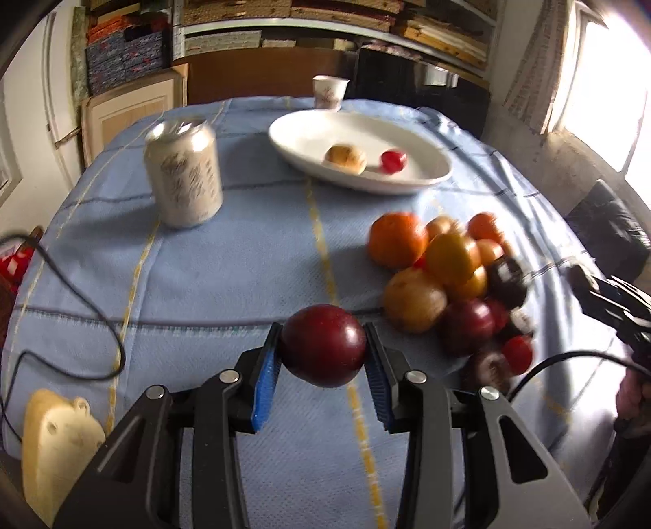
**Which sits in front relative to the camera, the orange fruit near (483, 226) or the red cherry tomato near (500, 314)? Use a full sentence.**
Of the orange fruit near (483, 226) and the red cherry tomato near (500, 314), the lower depth value goes to the red cherry tomato.

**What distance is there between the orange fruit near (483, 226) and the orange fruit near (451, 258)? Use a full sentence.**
distance from the orange fruit near (483, 226) to the orange fruit near (451, 258) is roughly 108mm

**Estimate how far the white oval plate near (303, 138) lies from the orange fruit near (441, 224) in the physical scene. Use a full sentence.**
Taking depth into account, the orange fruit near (441, 224) and the white oval plate near (303, 138) are 244mm apart.

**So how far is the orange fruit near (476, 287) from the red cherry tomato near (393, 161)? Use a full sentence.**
The orange fruit near (476, 287) and the red cherry tomato near (393, 161) are 192mm apart.

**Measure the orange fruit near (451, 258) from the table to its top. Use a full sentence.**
The orange fruit near (451, 258) rises 58mm from the table.

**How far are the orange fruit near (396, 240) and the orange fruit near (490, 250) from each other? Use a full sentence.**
The Euclidean distance from the orange fruit near (396, 240) to the orange fruit near (490, 250) measures 97mm.

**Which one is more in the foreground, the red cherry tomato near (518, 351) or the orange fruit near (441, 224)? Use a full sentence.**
Of the red cherry tomato near (518, 351) and the orange fruit near (441, 224), the camera is closer to the red cherry tomato.

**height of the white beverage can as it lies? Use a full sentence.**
The white beverage can stands 88mm high.

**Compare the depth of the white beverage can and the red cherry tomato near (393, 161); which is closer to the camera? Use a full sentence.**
Between the white beverage can and the red cherry tomato near (393, 161), the one closer to the camera is the white beverage can.

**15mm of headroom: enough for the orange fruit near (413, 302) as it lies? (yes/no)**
no

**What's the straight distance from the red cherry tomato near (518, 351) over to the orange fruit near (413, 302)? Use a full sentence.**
Measured point to point, the red cherry tomato near (518, 351) and the orange fruit near (413, 302) are 92mm apart.

